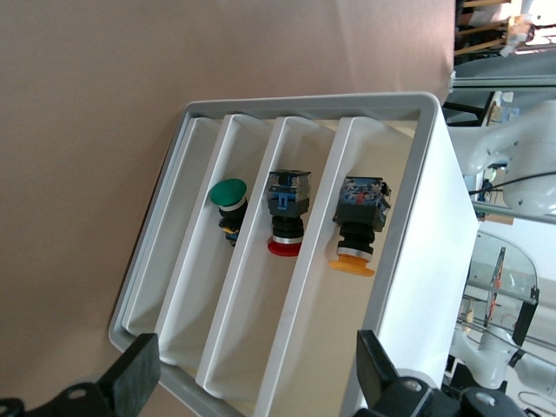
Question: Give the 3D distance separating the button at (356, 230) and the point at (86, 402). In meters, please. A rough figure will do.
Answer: Approx. 0.21m.

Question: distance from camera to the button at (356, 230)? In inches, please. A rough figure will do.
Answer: Approx. 11in.

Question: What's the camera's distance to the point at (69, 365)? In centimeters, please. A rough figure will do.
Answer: Approx. 35cm.

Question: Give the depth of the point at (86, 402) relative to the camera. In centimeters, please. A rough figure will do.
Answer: Approx. 10cm.

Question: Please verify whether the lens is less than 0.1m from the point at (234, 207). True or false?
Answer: False.

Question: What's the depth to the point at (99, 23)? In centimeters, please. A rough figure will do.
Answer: Approx. 31cm.

